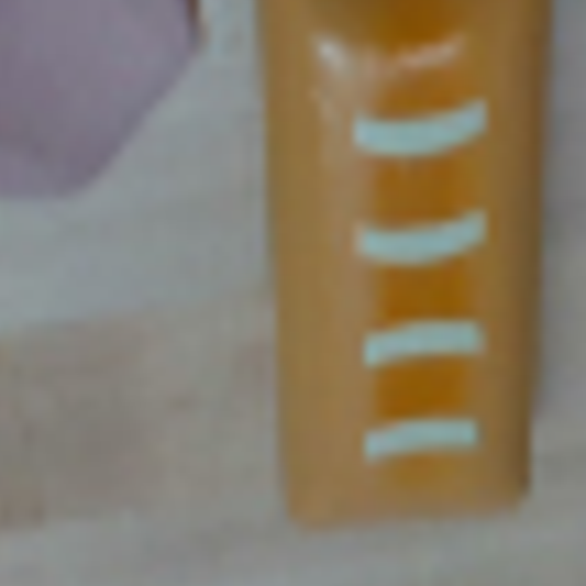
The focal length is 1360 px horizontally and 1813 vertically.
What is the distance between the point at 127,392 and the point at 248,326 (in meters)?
0.03

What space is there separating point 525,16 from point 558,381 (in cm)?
7.2

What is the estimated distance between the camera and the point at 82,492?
0.27m

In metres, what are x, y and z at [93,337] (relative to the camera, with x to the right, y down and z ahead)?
(-0.037, 0.006, 0.255)

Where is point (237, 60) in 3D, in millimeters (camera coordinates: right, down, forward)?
(-9, -30, 234)

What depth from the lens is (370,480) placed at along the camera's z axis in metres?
0.24

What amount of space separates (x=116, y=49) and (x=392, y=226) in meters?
0.08

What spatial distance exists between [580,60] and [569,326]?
0.135ft

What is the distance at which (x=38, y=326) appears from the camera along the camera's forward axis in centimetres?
25.4

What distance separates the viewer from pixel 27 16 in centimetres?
13.3

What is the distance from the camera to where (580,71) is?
23.7 cm

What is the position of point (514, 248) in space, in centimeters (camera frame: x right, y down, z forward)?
(3.6, -0.5, 22.4)

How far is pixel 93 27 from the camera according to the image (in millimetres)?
139

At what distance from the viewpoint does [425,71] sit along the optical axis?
0.21 metres

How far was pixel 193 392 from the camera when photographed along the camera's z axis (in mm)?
261

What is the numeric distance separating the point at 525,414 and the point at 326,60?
6.4cm

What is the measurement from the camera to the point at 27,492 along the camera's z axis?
0.882ft

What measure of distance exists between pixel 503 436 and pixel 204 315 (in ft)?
0.19
